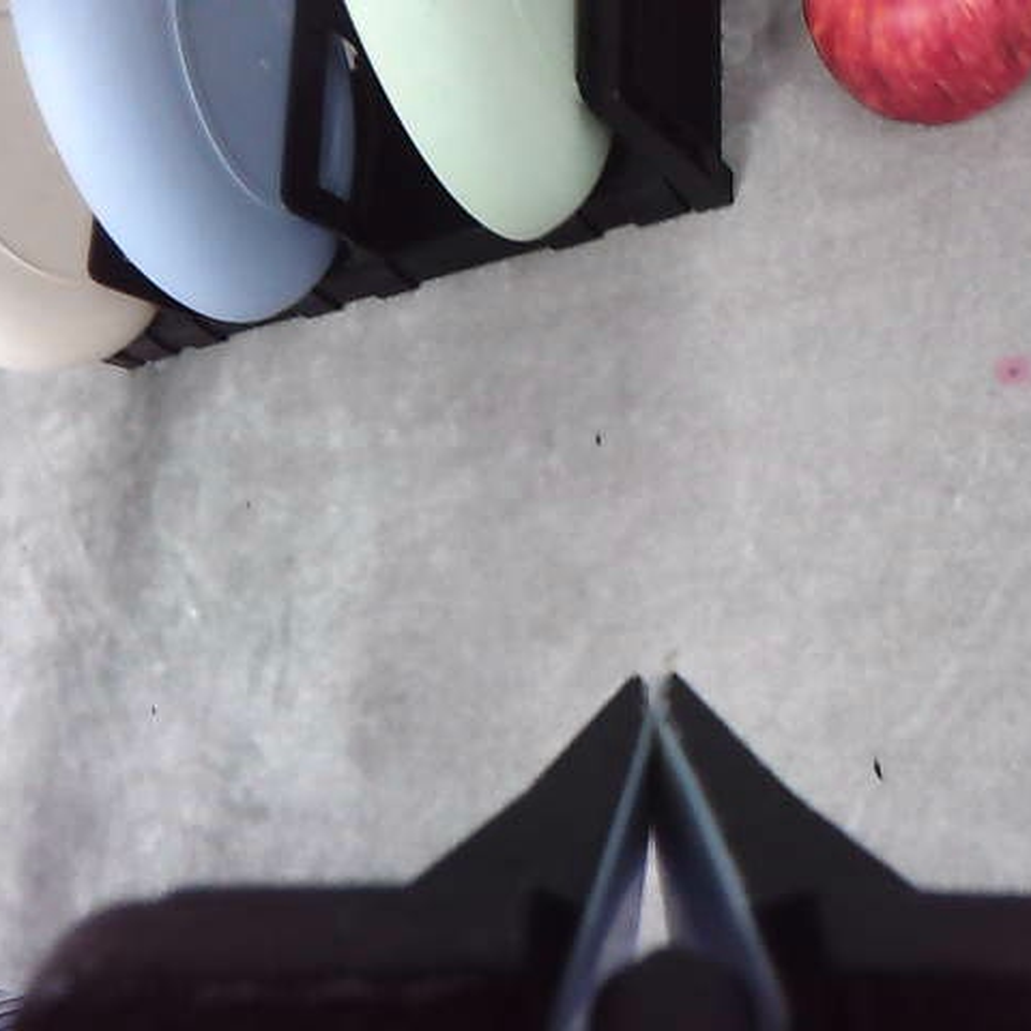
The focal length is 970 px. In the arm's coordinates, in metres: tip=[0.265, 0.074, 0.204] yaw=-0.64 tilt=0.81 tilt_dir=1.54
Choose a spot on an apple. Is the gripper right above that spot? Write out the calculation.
Apple: at (931, 63)
Spot straight below the gripper: (981, 747)
Error right in the image: about 0.014 m (as if seen from straight overhead; perspective puts the point's pixel left of the landing spot)
Error up in the image: about 0.192 m
Image right, in the arm's axes = (cos(yaw), sin(yaw)) = (cos(-0.64), sin(-0.64)) = (0.802, -0.597)
Image up, in the arm's axes = (-sin(yaw), cos(yaw)) = (0.597, 0.802)
Move = error right * image right + error up * image up = 0.014 * (0.802, -0.597) + 0.192 * (0.597, 0.802) = (0.126, 0.146) m
Goal = tip + move = (0.265, 0.074) + (0.126, 0.146) = (0.391, 0.220) m
Length of the move = sqrt(0.126^2 + 0.146^2) = 0.193 m
Lined up (within 0.02 m)? 0.193 >= 0.02, so no
